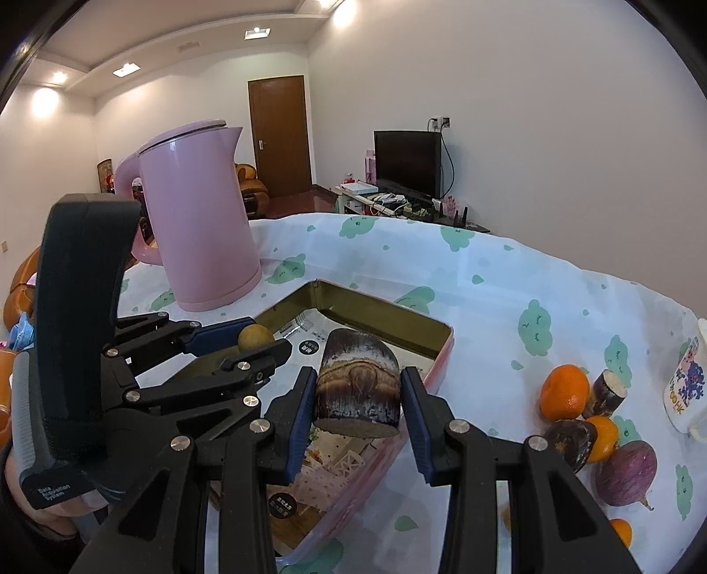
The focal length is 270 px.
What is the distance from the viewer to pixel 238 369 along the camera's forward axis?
0.127m

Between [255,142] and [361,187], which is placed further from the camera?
[255,142]

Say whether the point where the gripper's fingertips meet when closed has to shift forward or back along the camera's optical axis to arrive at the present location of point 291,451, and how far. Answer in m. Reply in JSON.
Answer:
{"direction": "back", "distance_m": 0.060}

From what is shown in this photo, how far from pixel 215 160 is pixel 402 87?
2076 millimetres

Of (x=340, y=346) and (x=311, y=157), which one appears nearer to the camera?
(x=340, y=346)

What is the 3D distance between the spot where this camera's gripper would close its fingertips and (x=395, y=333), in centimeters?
12.1

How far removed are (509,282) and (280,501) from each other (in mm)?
303

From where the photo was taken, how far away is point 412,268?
1.048 feet

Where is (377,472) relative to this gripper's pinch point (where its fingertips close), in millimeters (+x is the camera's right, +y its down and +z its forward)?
(10, 59, 3)

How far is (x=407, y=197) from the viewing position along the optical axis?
1755mm

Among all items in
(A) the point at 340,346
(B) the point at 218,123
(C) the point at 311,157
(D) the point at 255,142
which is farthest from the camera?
(C) the point at 311,157

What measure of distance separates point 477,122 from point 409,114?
675mm

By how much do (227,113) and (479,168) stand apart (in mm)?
3748

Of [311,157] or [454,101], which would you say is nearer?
[454,101]

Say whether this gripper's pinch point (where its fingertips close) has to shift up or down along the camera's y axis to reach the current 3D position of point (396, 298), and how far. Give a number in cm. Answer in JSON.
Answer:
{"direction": "up", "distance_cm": 4.3}

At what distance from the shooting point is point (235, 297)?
32.4 centimetres

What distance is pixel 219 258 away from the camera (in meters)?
0.294

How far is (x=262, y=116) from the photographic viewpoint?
10.513 feet

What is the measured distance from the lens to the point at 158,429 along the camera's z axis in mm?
72

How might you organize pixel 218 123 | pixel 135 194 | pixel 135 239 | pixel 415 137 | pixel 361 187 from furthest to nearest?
pixel 135 194 → pixel 361 187 → pixel 415 137 → pixel 135 239 → pixel 218 123

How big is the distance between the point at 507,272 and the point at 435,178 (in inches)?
57.82

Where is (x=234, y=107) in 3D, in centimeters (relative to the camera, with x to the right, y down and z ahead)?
(-184.9, -295.7, 295.9)

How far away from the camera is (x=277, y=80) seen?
116.16 inches

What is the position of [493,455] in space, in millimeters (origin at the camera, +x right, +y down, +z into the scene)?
(38, 42, 60)

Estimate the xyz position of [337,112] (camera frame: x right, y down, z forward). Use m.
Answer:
(-0.238, -2.293, 2.652)

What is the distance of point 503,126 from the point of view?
3.421 ft

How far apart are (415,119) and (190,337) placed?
208.2cm
